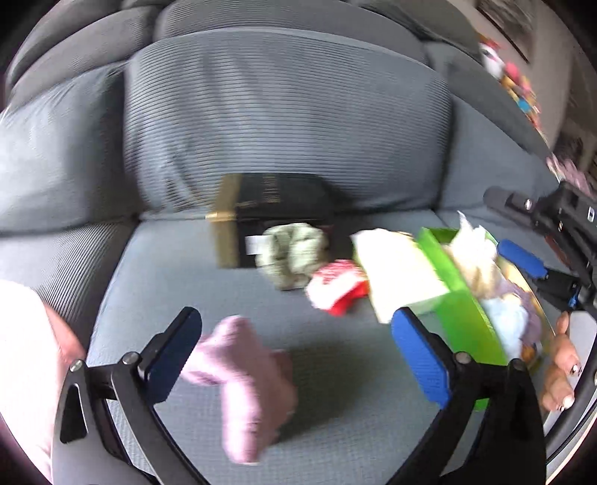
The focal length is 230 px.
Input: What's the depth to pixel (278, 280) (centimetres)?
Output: 26.0 centimetres
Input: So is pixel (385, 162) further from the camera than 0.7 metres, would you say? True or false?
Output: false
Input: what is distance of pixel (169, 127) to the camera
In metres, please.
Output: 0.283 metres
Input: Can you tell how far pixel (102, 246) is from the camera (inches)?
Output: 11.2 inches
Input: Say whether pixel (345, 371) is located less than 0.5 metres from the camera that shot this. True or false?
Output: true
